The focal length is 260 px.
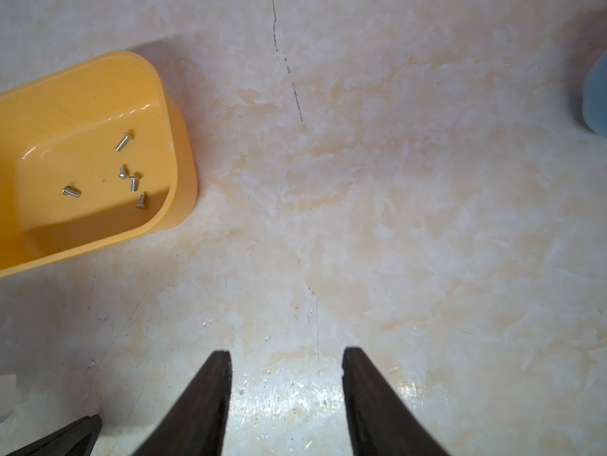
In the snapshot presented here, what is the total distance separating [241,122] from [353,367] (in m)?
0.27

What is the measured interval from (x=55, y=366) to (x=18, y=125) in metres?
0.26

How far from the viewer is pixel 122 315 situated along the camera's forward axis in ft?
0.90

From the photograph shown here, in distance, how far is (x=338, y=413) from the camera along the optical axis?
25.7 centimetres

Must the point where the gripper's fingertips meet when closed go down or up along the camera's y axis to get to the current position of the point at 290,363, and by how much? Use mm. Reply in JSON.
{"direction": "down", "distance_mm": 79}

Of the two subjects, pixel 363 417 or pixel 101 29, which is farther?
pixel 101 29

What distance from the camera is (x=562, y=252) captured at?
261mm

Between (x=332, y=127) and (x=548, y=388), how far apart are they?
0.998 ft

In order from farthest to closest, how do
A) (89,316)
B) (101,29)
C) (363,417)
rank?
(101,29)
(89,316)
(363,417)

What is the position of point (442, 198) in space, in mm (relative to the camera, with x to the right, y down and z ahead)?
(137, -28, 268)

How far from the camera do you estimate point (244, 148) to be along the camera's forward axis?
28.0cm

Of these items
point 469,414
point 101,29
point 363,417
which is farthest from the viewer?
point 101,29

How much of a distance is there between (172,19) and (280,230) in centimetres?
27.6

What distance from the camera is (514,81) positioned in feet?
0.90

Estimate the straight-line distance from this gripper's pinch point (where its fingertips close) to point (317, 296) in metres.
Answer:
0.17

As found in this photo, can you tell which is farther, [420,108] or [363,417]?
[420,108]

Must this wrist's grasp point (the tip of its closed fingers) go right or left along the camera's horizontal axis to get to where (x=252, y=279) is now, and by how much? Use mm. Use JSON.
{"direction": "left", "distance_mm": 48}

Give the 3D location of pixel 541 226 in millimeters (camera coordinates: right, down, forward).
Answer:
(225, -1, 263)

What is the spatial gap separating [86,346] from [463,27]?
0.52 m

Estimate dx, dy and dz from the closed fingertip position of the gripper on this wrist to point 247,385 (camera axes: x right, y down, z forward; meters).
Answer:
(-0.052, 0.102, 0.166)

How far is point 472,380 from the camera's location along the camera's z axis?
25.5 centimetres

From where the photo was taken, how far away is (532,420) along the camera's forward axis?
251 mm

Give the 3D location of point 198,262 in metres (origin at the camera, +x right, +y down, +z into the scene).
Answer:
(-0.117, 0.035, 0.274)

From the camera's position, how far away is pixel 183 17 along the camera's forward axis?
0.30m

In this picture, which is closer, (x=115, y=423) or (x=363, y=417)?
(x=363, y=417)

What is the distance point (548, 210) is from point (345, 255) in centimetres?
19.4

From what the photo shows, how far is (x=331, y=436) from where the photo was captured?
0.26 m
